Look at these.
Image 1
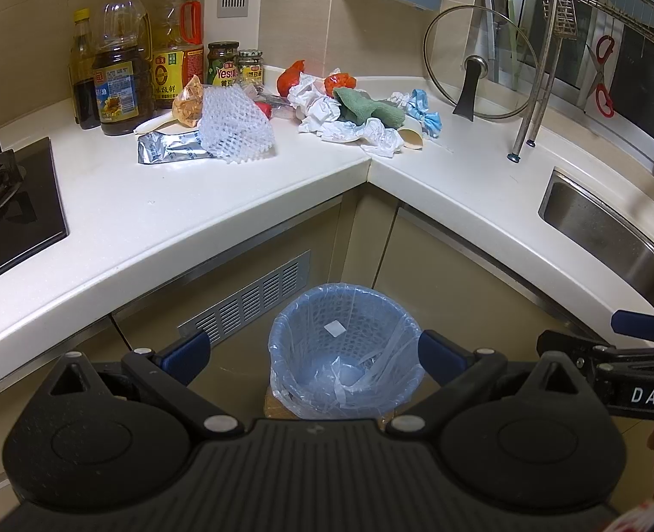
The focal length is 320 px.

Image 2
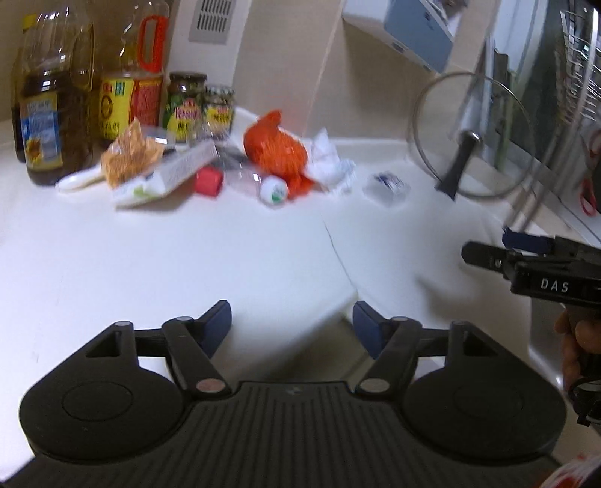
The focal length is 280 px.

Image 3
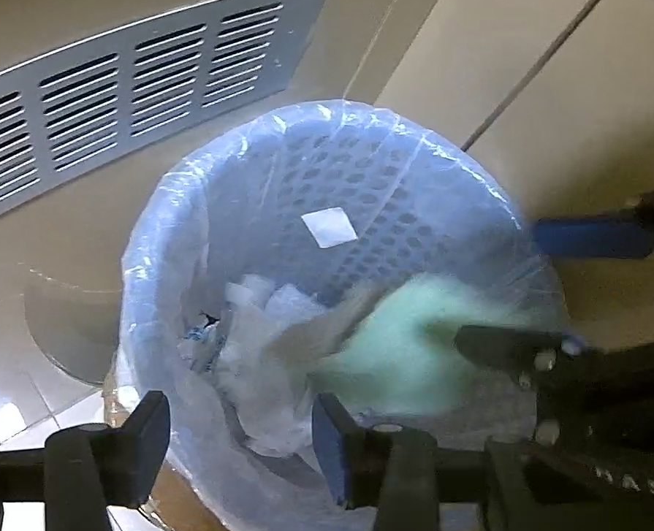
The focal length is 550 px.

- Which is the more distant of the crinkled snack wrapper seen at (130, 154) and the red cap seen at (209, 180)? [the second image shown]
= red cap
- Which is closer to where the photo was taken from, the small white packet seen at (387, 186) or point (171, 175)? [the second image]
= point (171, 175)
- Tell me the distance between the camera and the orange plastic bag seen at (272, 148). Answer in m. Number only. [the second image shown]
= 0.338
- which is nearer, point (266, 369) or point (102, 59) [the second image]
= point (266, 369)
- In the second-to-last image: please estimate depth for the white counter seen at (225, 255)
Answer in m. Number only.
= 0.265
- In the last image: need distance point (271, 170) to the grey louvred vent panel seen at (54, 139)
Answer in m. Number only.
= 0.143
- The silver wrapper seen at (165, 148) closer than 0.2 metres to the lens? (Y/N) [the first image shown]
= N
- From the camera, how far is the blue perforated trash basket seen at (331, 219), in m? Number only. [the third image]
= 0.384
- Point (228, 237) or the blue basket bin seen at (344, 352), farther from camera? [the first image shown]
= blue basket bin seen at (344, 352)
